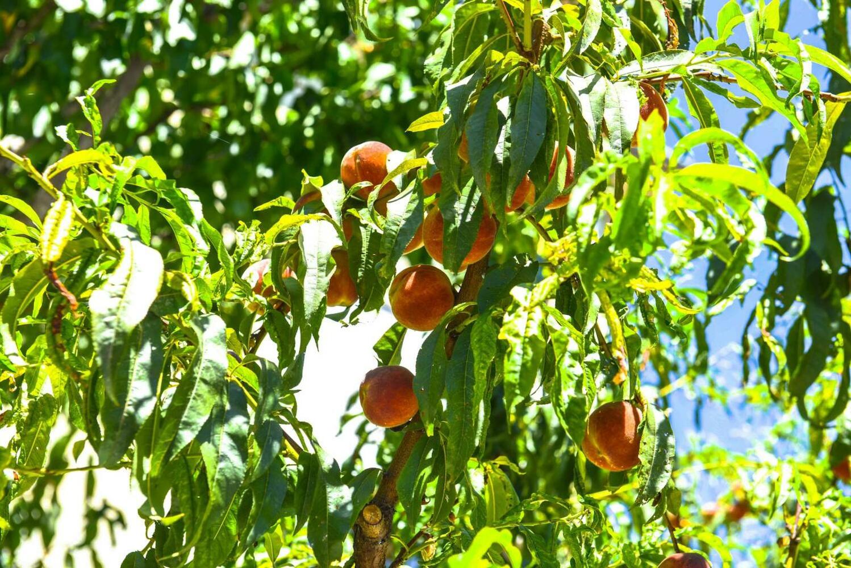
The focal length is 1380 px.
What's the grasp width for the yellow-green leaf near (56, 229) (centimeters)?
2.1
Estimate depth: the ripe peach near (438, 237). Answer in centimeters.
142.1
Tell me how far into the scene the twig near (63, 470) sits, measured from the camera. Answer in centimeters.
122.8
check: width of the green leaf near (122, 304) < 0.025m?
nope
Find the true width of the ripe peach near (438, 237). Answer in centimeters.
6.4
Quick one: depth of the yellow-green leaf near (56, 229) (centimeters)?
108.0
